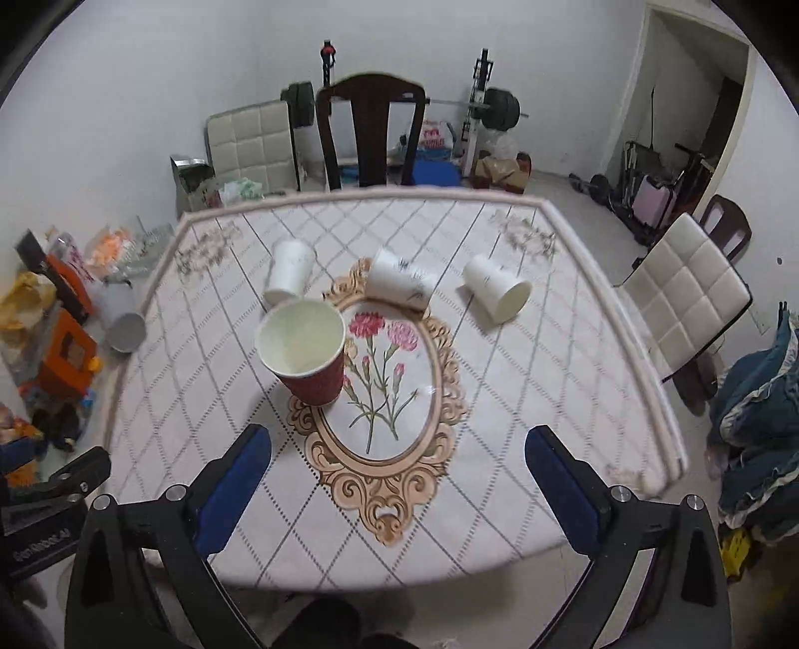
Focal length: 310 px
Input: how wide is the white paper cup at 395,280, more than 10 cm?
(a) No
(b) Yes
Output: a
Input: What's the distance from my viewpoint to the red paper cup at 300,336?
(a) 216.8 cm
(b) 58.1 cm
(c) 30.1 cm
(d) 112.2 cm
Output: c
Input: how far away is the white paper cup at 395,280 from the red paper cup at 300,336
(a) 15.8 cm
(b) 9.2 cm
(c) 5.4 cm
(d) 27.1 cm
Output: a
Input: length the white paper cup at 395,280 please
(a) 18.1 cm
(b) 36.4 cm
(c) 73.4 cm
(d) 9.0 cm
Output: d
